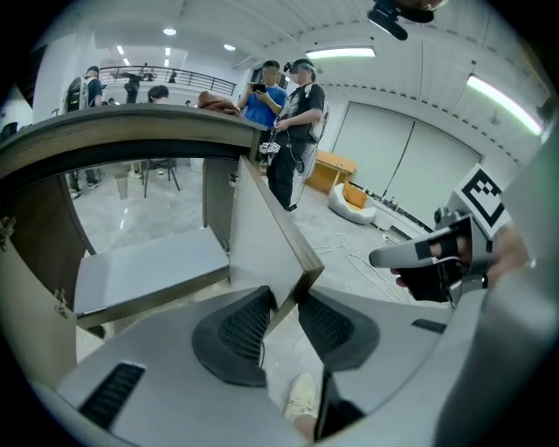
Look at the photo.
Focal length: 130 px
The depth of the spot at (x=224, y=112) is 25.9cm.
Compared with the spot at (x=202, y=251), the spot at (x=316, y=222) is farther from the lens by 113.3cm.
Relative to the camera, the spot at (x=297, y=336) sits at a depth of 54.1cm.
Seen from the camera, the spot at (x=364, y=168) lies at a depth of 285.0cm.
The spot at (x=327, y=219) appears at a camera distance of 188.4cm.
